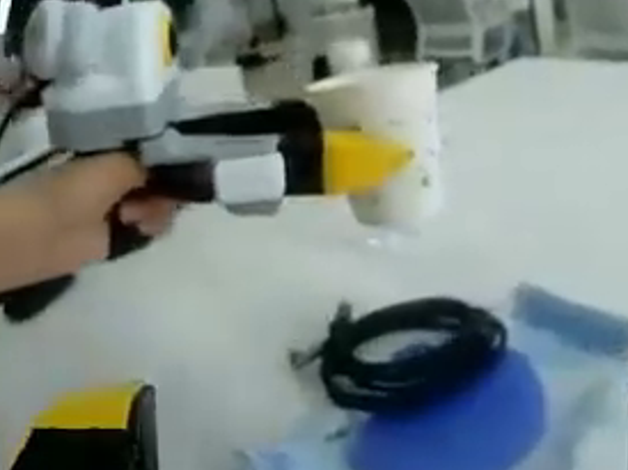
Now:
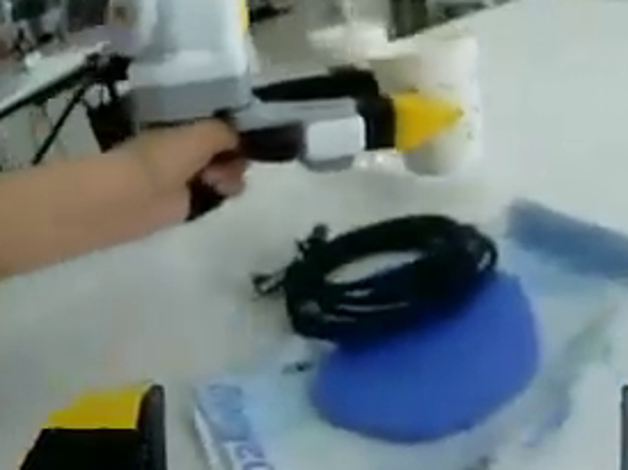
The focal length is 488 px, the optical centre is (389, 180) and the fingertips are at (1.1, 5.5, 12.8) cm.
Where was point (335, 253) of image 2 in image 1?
[361, 332]
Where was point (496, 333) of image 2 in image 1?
[508, 402]
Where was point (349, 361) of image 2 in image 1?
[383, 428]
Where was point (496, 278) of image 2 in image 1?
[507, 355]
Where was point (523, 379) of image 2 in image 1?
[533, 441]
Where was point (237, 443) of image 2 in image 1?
out of view
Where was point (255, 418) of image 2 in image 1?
out of view
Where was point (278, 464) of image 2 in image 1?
out of view
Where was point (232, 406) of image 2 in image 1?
out of view
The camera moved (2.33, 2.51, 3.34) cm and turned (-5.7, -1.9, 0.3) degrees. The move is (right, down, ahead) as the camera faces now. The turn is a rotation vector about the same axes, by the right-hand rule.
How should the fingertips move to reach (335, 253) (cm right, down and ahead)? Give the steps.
Same point in image 1: (361, 332)
Lens distortion: small
With the camera's turn undone = (361, 332) rotated by (5.7, 1.9, -0.3) degrees = (378, 280)
Parallax in x = 378 − 335 = 43 px
Pixels from centre = 378 − 389 = -11 px
Depth = (focal length × move right − pixels from centre × move ahead) / parallax = (488 × 2.33 − (-11) × 3.34) / 43 = (1137.04 − (-36.74)) / 43 = 1173.78 / 43 = 27.3 cm
Right of the camera = (x − centre x) × depth / focal length = (335 − 389) × 27.3 / 488 = -3.0 cm
Down from the camera = (y − centre y) × depth / focal length = (253 − 180) × 27.3 / 488 = 4.1 cm
Offset = (right, down, depth) − fingertips = (-3.0, 4.1, 27.3) − (1.1, 5.5, 12.8) = (-4.1, -1.4, 14.5) cm
Between the fingers? no
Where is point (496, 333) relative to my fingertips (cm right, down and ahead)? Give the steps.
Same point in image 1: (508, 402)
Lens distortion: too large to triangulate
Estimated depth ≈ 20.5 cm
Right of the camera ≈ 4.7 cm
Down from the camera ≈ 6.8 cm
Offset = (right, down, depth) − fingertips = (4.7, 6.8, 20.5) − (1.1, 5.5, 12.8) = (3.6, 1.3, 7.7) cm
Between the fingers? no
